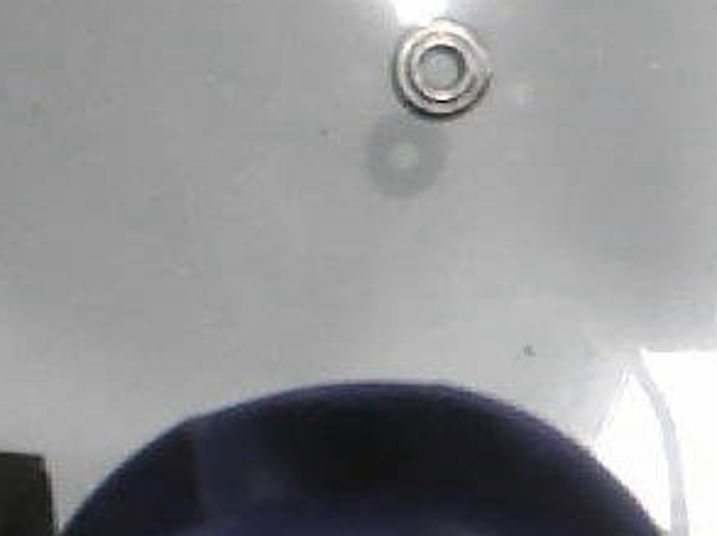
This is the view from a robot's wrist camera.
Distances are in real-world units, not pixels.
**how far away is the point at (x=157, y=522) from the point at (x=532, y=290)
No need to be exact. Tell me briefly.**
Straight line: 7 cm.

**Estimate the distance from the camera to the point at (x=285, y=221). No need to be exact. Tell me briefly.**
It's 15 cm away.

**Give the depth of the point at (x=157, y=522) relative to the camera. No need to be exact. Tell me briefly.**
Approximately 11 cm.

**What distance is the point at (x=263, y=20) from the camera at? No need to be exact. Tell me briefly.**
About 15 cm.

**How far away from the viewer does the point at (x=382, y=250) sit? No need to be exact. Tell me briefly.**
Its depth is about 16 cm.

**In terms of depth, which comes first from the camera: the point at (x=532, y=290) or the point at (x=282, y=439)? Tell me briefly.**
The point at (x=282, y=439), I think.

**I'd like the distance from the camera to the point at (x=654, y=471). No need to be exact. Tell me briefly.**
Roughly 17 cm.

